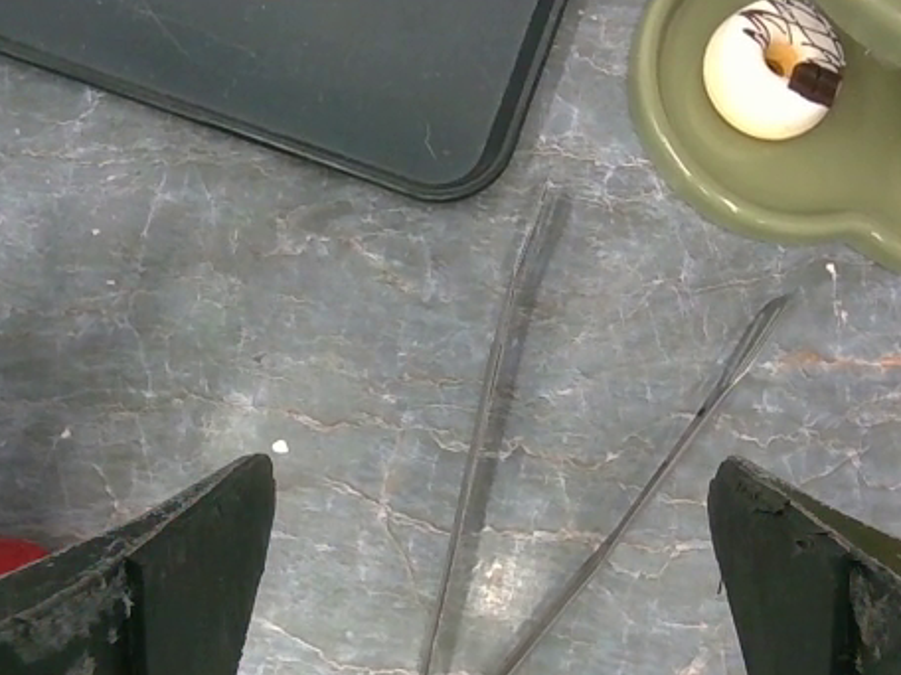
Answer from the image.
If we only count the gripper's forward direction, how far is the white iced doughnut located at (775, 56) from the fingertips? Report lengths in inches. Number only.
11.1
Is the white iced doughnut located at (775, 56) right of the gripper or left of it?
right
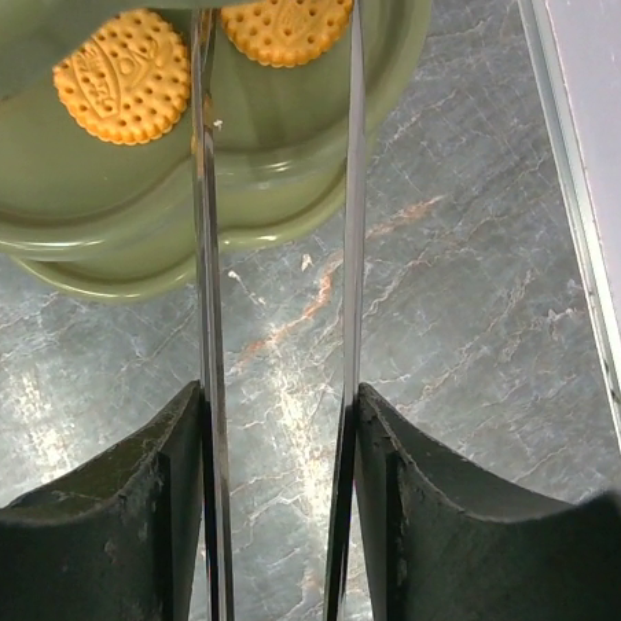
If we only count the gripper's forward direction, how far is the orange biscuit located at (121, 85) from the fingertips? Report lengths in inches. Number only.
4.2
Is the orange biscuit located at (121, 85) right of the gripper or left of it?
left
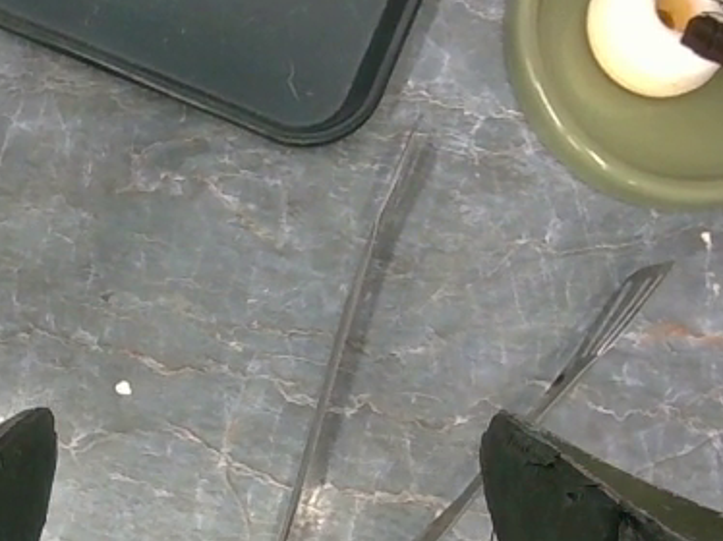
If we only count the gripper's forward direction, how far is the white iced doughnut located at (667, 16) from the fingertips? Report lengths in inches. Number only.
9.8
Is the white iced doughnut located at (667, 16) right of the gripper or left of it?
right
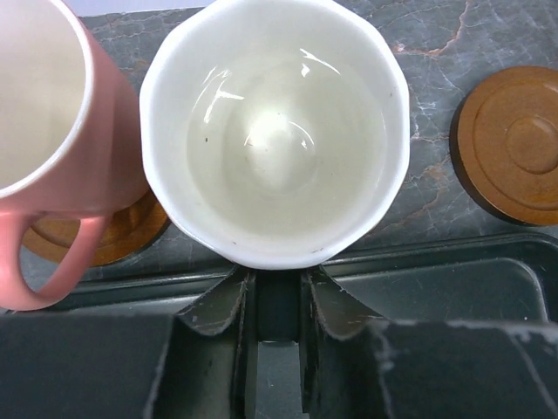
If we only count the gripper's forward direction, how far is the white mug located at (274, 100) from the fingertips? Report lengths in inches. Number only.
2.0
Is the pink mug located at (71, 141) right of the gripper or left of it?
left
